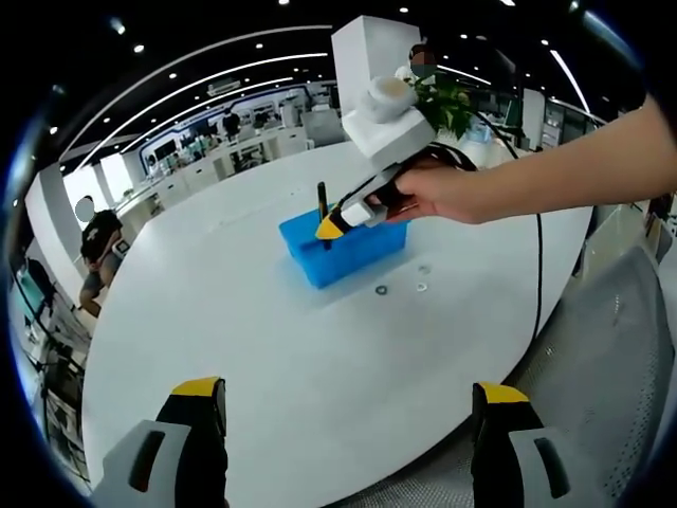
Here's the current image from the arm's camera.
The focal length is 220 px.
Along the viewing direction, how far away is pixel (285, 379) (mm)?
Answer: It's roughly 208 mm from the lens.
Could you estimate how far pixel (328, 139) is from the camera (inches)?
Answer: Maybe 86.4 in.
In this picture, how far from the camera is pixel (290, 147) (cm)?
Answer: Looks like 222.5 cm.
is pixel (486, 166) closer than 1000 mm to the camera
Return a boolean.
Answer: true
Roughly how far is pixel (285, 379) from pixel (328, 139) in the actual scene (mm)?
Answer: Just about 2574 mm.
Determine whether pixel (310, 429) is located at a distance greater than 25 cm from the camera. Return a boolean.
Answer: false
